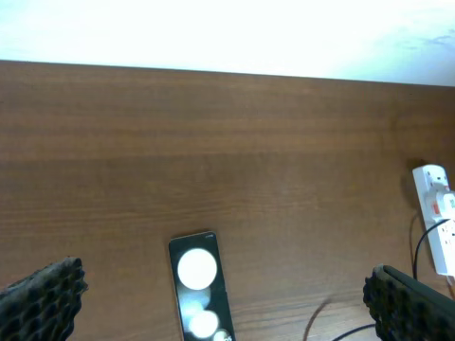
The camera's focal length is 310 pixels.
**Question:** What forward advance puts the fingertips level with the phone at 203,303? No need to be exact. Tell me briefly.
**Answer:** The approach-axis offset between the TCP and the phone at 203,303 is 23 centimetres.

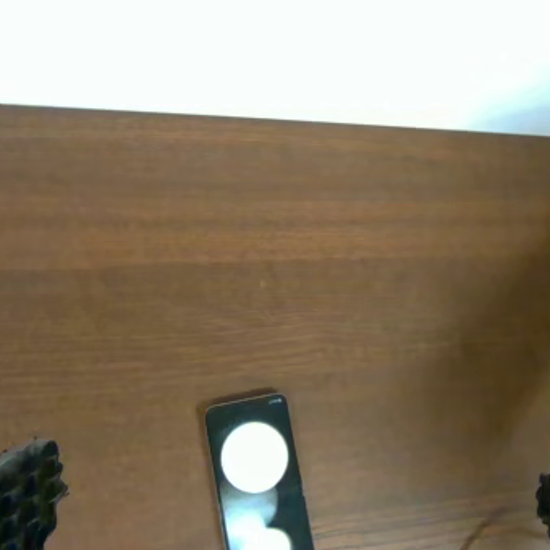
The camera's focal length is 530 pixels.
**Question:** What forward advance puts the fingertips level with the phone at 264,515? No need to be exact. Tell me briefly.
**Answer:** The approach-axis offset between the TCP and the phone at 264,515 is 23 centimetres.

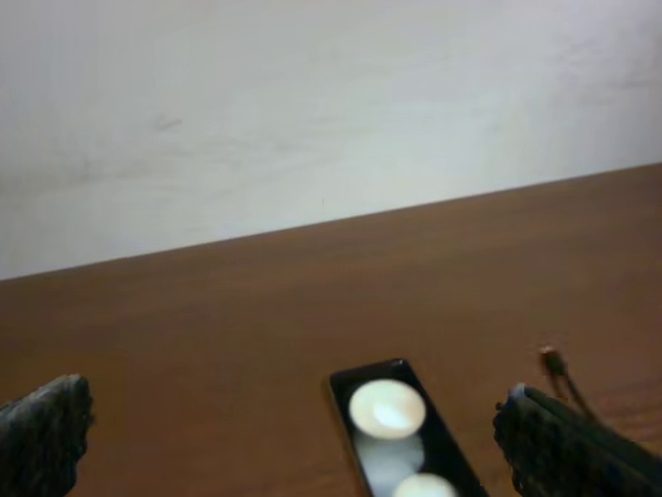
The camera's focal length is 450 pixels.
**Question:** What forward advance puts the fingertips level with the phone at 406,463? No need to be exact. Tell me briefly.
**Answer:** The approach-axis offset between the TCP and the phone at 406,463 is 14 centimetres.

